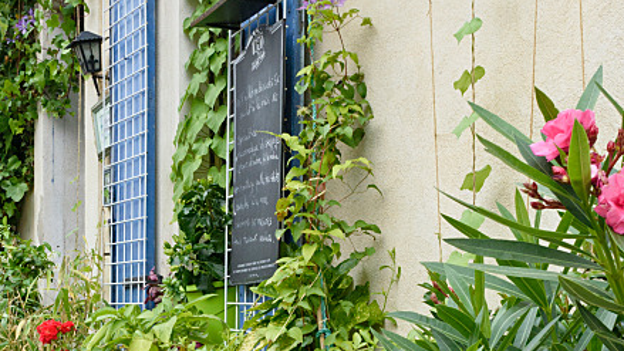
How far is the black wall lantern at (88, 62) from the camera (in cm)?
654.7
